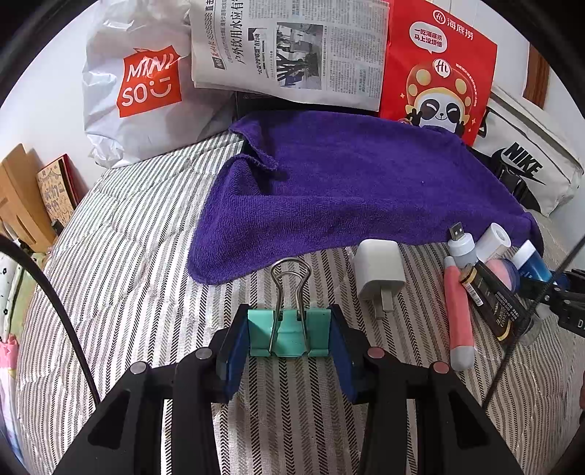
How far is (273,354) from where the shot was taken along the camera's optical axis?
4.35 inches

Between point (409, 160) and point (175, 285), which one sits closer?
point (175, 285)

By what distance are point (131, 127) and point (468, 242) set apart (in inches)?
14.82

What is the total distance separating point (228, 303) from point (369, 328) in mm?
85

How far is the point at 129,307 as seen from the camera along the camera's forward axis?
123 millimetres

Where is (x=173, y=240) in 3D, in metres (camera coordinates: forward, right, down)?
(0.160, -0.090, -0.010)

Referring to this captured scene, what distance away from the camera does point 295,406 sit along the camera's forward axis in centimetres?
9.4

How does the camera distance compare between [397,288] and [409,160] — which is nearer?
[397,288]

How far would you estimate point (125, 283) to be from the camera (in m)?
0.14

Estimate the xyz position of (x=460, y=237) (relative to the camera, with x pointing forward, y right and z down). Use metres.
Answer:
(0.137, 0.135, -0.013)

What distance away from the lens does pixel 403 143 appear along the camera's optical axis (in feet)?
0.89

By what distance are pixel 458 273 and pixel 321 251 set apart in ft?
0.35

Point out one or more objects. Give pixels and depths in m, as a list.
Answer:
- striped bedding [128, 263]: 0.146 m

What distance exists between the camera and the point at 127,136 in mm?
208

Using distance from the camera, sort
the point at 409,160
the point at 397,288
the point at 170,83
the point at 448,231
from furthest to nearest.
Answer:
the point at 409,160, the point at 170,83, the point at 448,231, the point at 397,288

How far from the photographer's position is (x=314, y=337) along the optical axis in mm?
105

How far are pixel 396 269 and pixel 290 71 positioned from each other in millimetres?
267

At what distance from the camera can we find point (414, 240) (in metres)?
0.15
